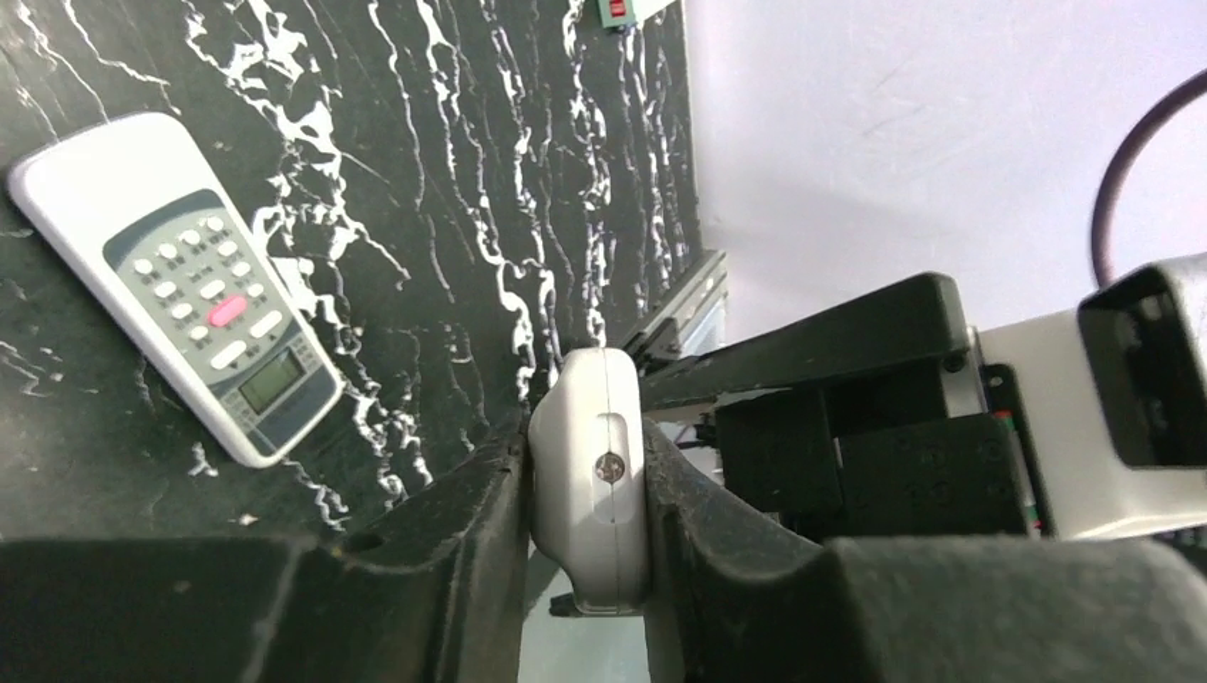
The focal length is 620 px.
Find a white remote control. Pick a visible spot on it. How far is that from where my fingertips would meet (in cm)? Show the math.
Where the fingertips would meet: pixel (582, 421), depth ≈ 14.9 cm
White remote control: pixel (123, 199), depth ≈ 19.6 cm
Forward = object depth - fingertip depth = 19.6 - 14.9 = 4.7 cm
Right of the fingertips ≈ -14.9 cm
Down from the fingertips ≈ -6.5 cm
Straight-line distance = sqrt(forward^2 + right^2 + down^2) = sqrt(4.7^2 + (-14.9)^2 + (-6.5)^2) = 16.9 cm
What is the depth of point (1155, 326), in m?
0.136
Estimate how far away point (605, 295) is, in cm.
54.3
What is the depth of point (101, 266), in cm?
19.3
